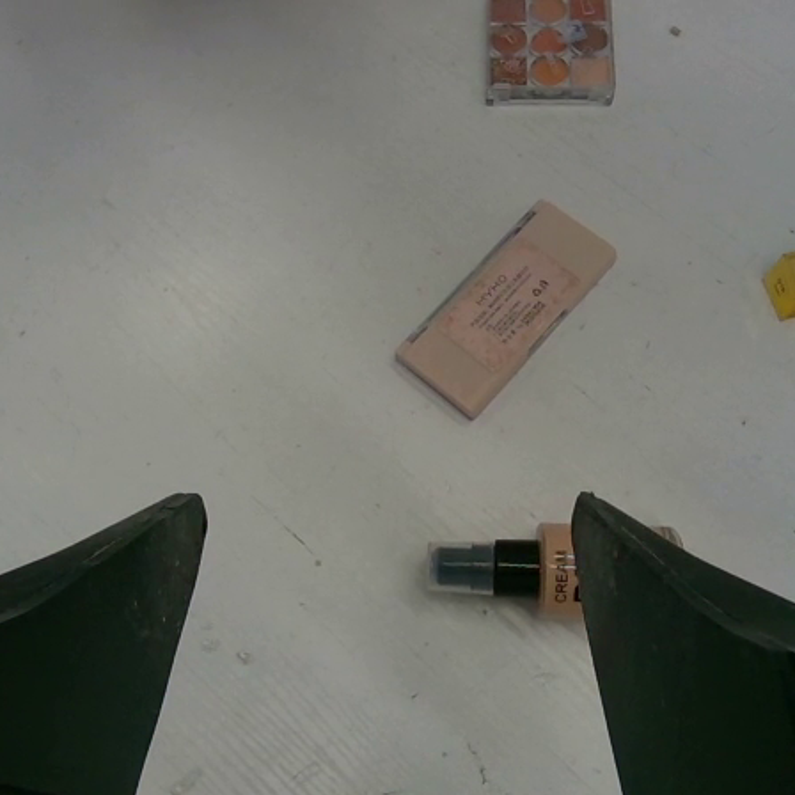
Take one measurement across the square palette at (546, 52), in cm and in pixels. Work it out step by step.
True span: about 6.4 cm
Edges: (488, 52), (613, 52)
Span in the image = 613 - 488 = 125 px
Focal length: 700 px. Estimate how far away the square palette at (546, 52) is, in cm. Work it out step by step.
Depth = focal length * true span / span in the image = 700 * 6.4 / 125 = 35.8 cm
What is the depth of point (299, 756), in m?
0.273
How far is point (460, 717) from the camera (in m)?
0.274
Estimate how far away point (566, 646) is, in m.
0.280
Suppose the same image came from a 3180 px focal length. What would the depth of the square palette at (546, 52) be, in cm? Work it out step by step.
Depth = focal length * true span / span in the image = 3180 * 6.4 / 125 = 162.8 cm
